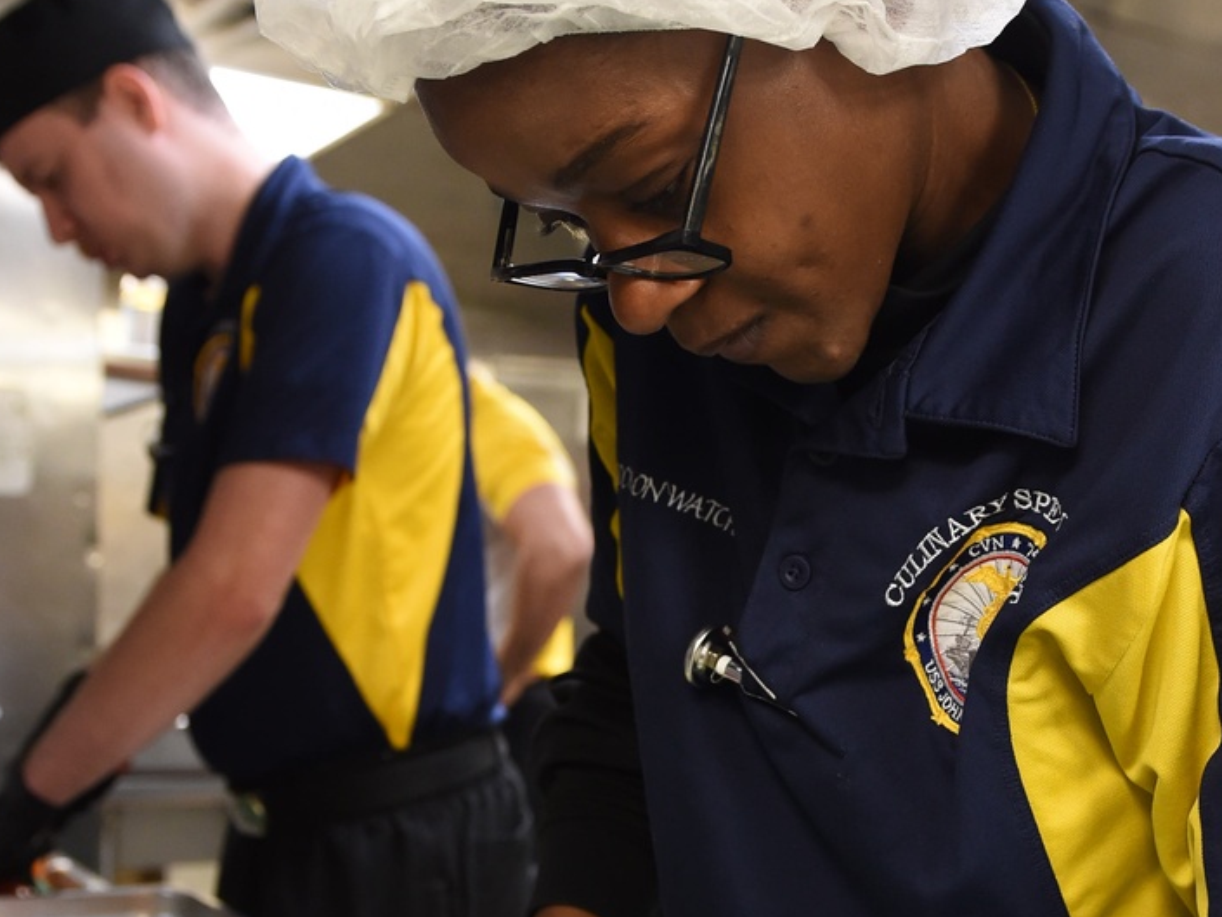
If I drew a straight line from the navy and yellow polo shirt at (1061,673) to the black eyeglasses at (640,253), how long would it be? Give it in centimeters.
The navy and yellow polo shirt at (1061,673) and the black eyeglasses at (640,253) are 22.9 cm apart.

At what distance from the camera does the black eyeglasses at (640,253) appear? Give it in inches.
The estimated depth of the black eyeglasses at (640,253) from the camera is 33.4 in.

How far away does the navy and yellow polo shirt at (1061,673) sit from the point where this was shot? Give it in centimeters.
The range from the camera to the navy and yellow polo shirt at (1061,673) is 87.6 cm.

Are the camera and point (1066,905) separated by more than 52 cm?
yes

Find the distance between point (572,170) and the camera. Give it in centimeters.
The estimated depth of point (572,170) from the camera is 84.5 cm.

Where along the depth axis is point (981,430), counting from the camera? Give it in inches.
From the viewpoint of this photo, point (981,430) is 35.5 in away.

